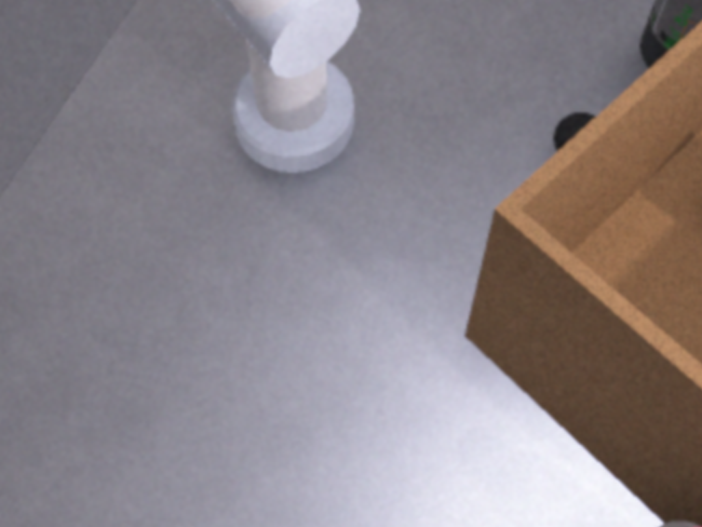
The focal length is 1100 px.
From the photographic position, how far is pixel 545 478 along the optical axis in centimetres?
81.7

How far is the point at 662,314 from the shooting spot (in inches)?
33.99

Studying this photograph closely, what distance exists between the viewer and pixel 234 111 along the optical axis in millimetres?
905

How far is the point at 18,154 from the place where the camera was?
1.91 metres

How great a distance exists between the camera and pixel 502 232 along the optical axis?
0.67m

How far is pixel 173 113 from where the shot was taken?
3.094 feet

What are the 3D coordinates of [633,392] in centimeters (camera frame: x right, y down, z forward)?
(17.0, 7.7, 68.7)

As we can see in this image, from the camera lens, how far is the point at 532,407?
838mm

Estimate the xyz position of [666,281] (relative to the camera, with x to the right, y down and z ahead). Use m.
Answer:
(0.243, 0.013, 0.874)

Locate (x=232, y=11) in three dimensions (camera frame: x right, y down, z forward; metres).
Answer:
(-0.084, -0.178, 0.766)

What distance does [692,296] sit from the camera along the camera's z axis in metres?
0.87

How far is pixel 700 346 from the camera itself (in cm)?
85.3
